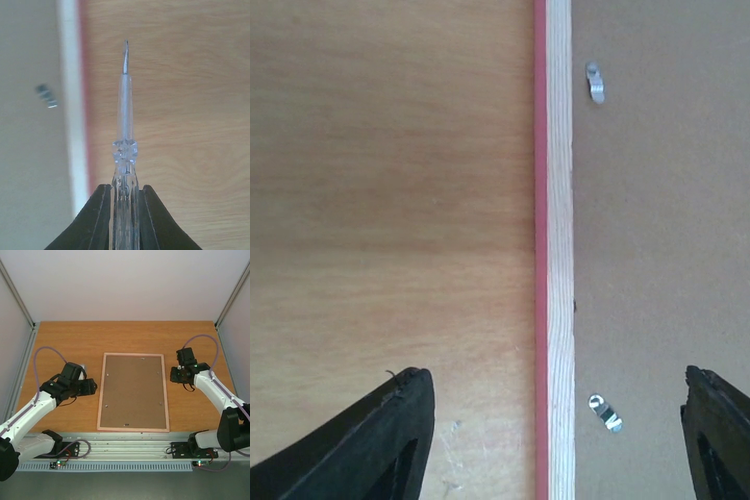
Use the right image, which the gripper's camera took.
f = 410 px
The gripper should point straight at the rails at (595, 83). How far must it move in each in-plane direction? Use a full sentence.

For a straight-on approach to the rails at (595, 83), shift the end effector 1.8 cm right and 5.5 cm up.

Hey, is the pink-edged wooden rail at (558, 209) within 8 cm of your fingertips right now? True or false?

false

How far in front of the end effector tip, along its axis, is the rails at (595, 83)? Use a full sentence.

The along-axis distance from the fingertips to the rails at (595, 83) works out to 17.2 cm.

